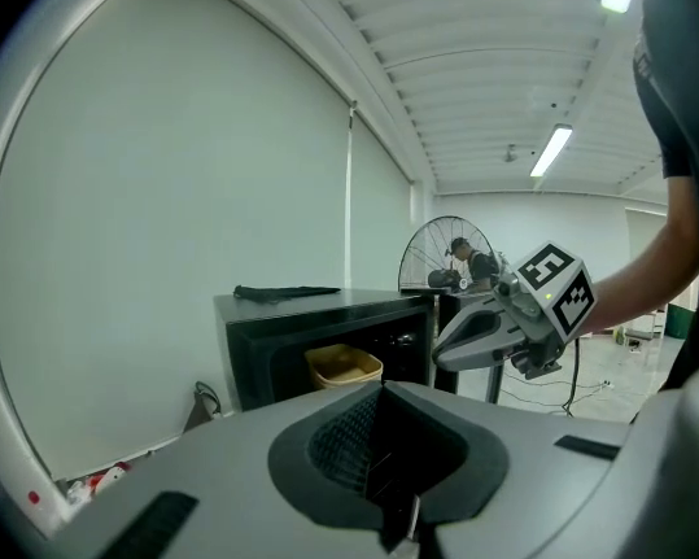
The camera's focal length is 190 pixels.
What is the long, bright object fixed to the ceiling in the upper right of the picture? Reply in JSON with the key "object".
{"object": "ceiling light"}
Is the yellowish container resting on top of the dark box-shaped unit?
No, the yellowish container is at the unit's front opening, not on top of it.
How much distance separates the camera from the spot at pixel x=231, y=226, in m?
0.80 meters
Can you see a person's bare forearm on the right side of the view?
Yes, a bare forearm is visible on the right side.
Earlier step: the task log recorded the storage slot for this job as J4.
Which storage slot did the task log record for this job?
The task log recorded storage slot J4.
